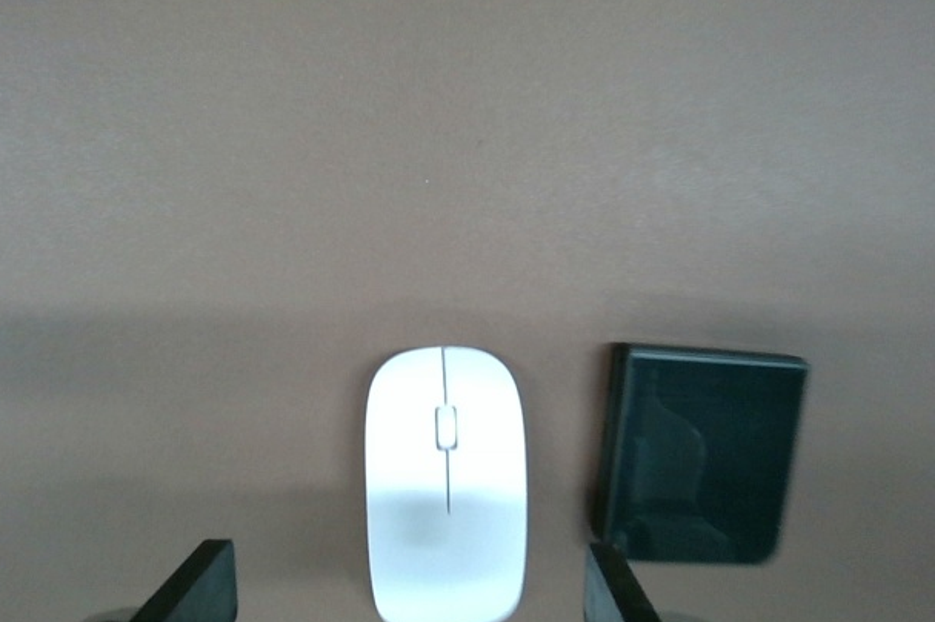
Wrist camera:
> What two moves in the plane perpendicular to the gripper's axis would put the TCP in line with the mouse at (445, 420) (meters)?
Right: 0.01 m, up: 0.04 m.
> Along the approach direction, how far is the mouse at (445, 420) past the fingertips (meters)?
0.04 m.
